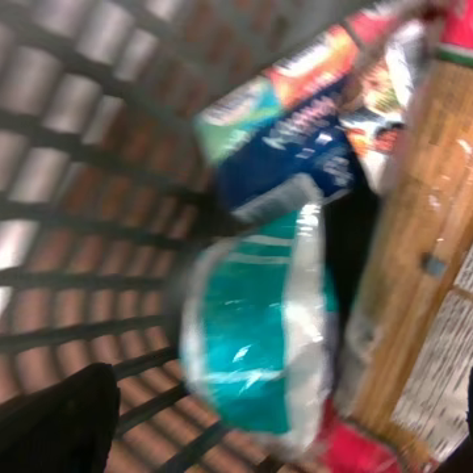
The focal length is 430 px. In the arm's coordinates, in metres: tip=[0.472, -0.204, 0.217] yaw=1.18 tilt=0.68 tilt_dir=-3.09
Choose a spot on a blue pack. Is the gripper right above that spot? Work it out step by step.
Blue pack: pixel (292, 168)
Spot straight below the gripper: (344, 346)
Gap right in the image ≈ -0.029 m
Gap up in the image ≈ 0.090 m
Image right, in the arm's axes = (cos(yaw), sin(yaw)) = (cos(1.18), sin(1.18)) = (0.381, 0.925)
Image up, in the arm's axes = (-sin(yaw), cos(yaw)) = (-0.925, 0.381)
Move = gap right × image right + gap up × image up = -0.029 × (0.381, 0.925) + 0.090 × (-0.925, 0.381) = (-0.094, 0.007) m
Goal = tip + move = (0.472, -0.204) + (-0.094, 0.007) = (0.378, -0.197) m
Distance to move = √((-0.094)² + 0.007²) = 0.094 m
Lined up (within 0.02 m)? 0.094 ≥ 0.02, so no
